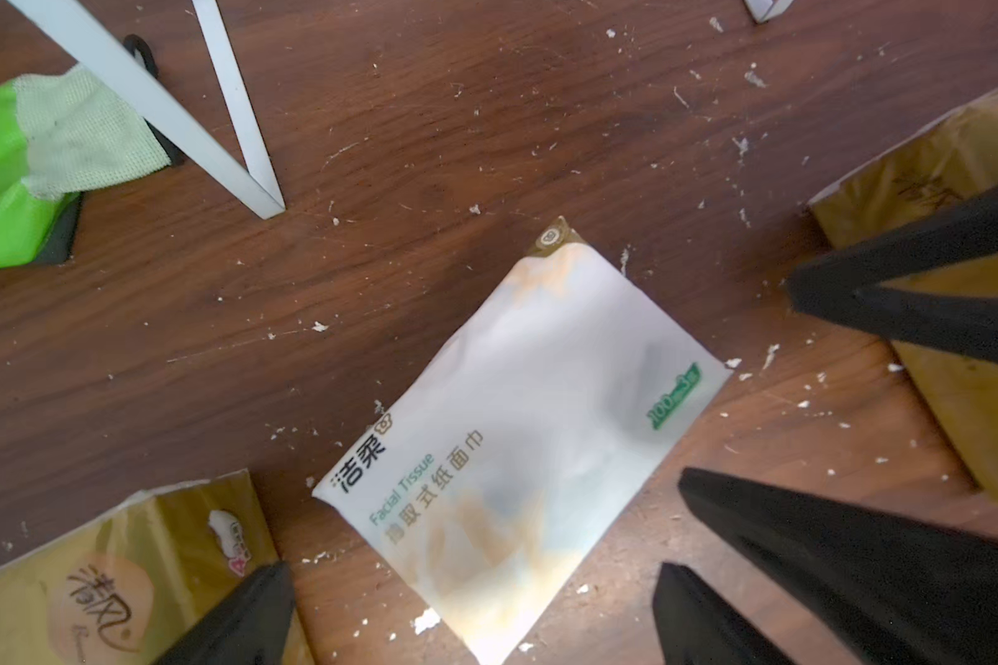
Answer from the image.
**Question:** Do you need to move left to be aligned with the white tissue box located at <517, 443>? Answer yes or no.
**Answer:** no

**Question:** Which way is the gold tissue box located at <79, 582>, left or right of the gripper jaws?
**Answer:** left

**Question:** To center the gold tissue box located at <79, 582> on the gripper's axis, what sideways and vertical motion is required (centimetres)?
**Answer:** 11.1 cm to the left, then 2.6 cm down

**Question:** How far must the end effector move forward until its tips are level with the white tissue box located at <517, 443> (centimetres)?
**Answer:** 4.9 cm

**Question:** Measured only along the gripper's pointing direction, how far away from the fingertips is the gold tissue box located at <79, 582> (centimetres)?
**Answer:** 1.5 cm

